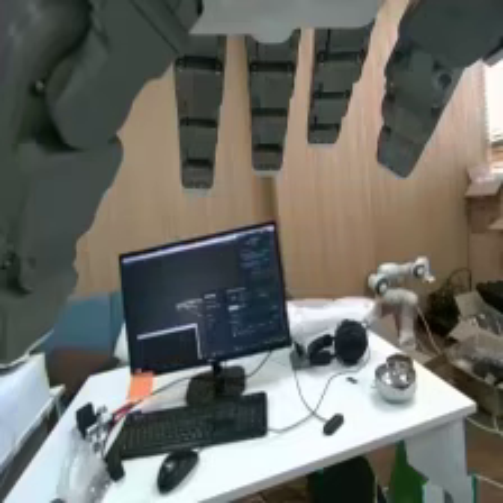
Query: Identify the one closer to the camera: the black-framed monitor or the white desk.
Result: the white desk
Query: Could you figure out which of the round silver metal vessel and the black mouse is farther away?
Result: the round silver metal vessel
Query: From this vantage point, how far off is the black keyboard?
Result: 85.9 cm
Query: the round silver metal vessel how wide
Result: 10.2 cm
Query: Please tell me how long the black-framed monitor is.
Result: 53.0 cm
